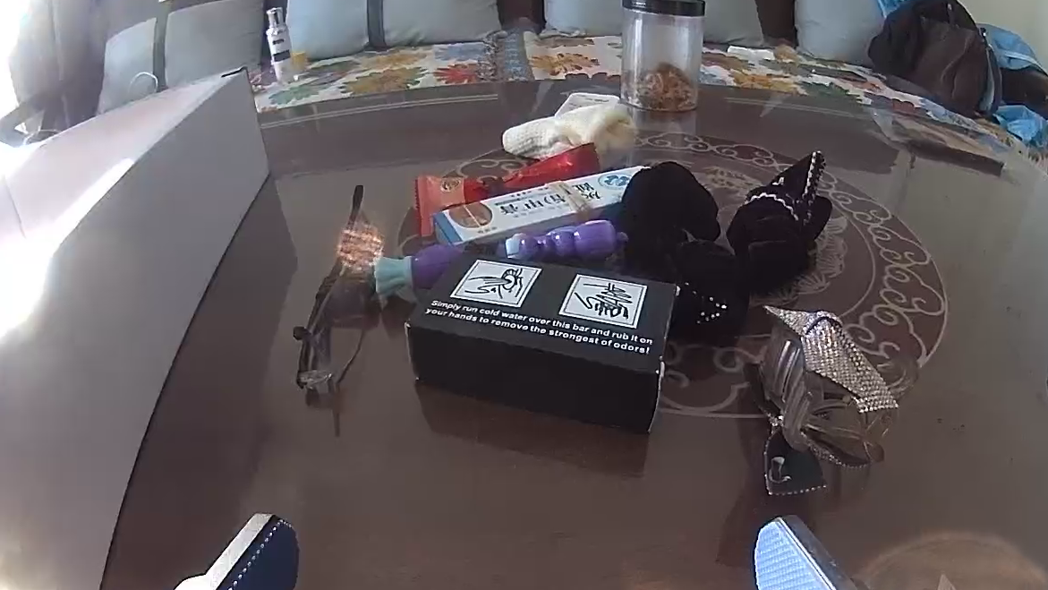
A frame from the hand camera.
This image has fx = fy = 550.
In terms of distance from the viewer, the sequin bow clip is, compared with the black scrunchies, closer.
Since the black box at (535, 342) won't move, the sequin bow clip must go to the left in the image to meet it.
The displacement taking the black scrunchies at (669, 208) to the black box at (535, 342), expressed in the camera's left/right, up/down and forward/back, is 3 inches to the left, 3 inches down and 3 inches back.
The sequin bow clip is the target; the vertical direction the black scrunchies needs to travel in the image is down.
